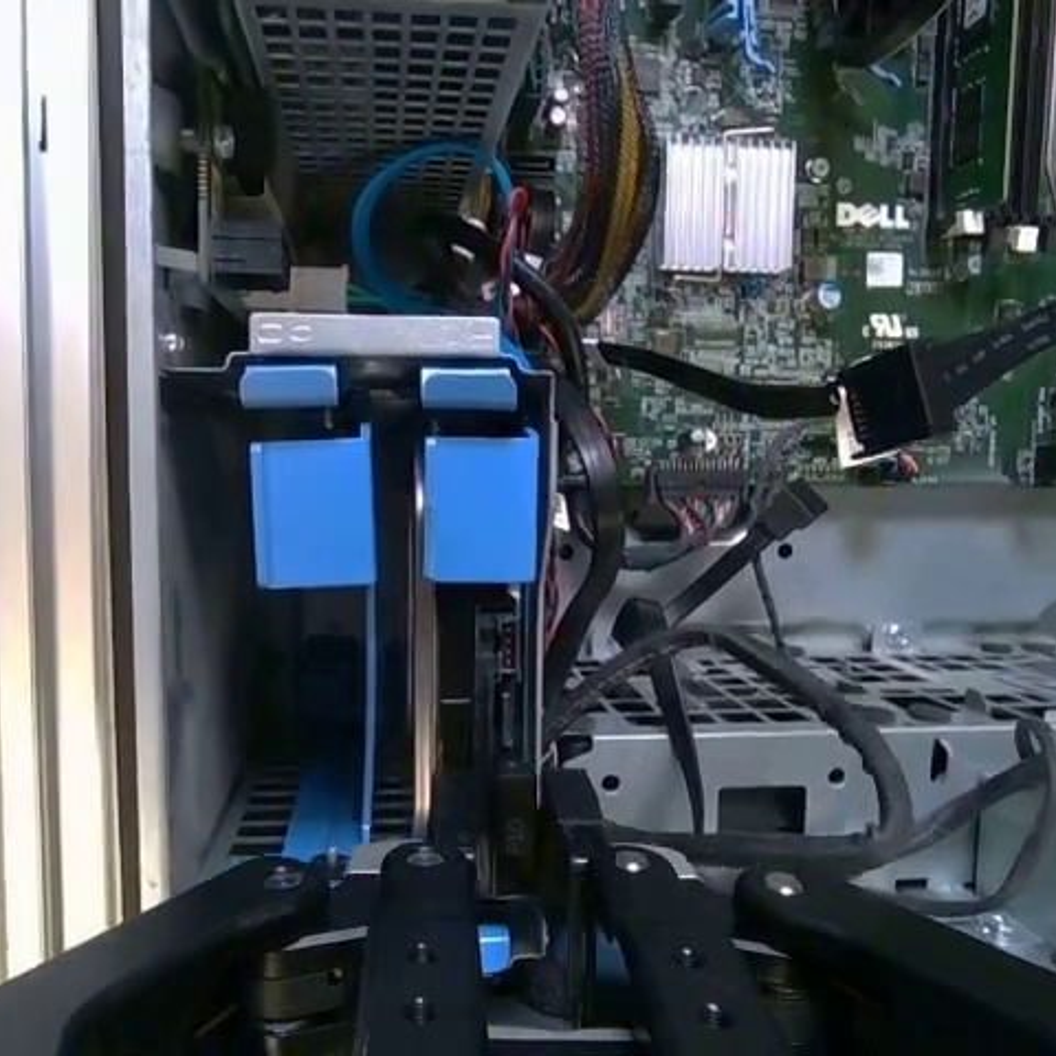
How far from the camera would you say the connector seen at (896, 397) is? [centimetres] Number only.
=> 12.4
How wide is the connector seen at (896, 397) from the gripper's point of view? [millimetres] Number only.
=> 16
